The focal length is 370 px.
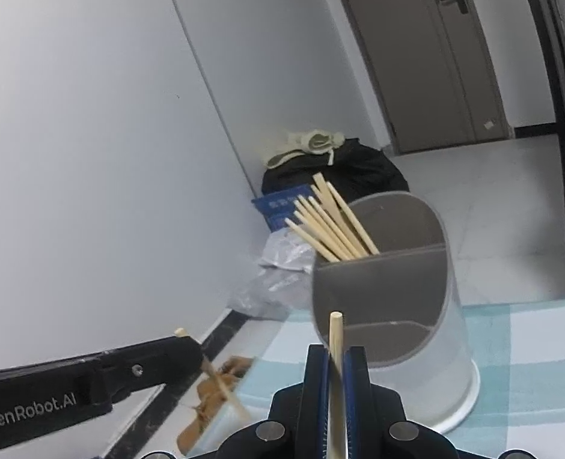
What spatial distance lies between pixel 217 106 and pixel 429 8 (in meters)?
1.599

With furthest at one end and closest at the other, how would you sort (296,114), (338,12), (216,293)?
1. (338,12)
2. (296,114)
3. (216,293)

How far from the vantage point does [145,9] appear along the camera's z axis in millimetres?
1137

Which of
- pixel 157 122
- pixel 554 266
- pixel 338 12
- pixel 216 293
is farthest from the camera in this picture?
pixel 338 12

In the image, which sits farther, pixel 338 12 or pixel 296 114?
pixel 338 12

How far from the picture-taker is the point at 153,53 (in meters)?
1.175

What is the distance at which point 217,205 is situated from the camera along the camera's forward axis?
4.502 ft

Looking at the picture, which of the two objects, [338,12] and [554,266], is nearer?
[554,266]

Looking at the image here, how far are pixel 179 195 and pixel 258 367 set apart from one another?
91.4cm

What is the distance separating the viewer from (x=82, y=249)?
95.4cm

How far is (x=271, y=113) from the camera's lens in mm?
1670

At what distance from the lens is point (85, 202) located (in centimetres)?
97.2

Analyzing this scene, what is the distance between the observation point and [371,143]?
250.5cm

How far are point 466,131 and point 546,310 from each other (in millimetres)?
2311

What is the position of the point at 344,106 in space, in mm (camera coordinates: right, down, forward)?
(371, -784, 2242)

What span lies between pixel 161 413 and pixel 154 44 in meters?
1.248

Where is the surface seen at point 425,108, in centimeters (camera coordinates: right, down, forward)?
(96.3, -85.9, 234.1)

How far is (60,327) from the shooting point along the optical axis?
0.867 m

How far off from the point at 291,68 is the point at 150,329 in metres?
1.436

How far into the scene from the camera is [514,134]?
206.3cm

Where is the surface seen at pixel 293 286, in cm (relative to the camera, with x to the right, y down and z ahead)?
(3.6, 18.7, 121.8)

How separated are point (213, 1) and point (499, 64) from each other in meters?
1.732

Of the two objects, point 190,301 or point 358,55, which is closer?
point 190,301
